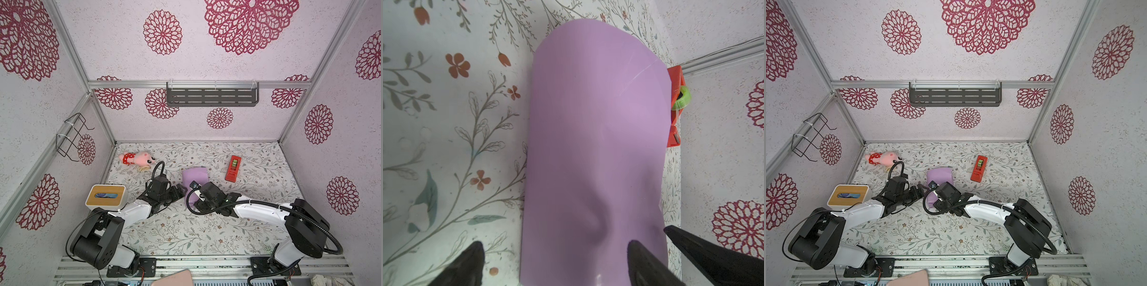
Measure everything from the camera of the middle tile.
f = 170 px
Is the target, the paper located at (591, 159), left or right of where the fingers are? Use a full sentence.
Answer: Measured against the claw, the paper located at (591, 159) lies right.
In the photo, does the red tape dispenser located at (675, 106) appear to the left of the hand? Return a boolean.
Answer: False
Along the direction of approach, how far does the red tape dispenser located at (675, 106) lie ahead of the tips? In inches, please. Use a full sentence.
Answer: Looking down the gripper's axis, the fingertips are behind the red tape dispenser located at (675, 106) by 10.5in.
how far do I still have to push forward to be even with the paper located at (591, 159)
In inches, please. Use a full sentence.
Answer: Along the tool axis, the paper located at (591, 159) sits beyond the tool tip by 1.4in.
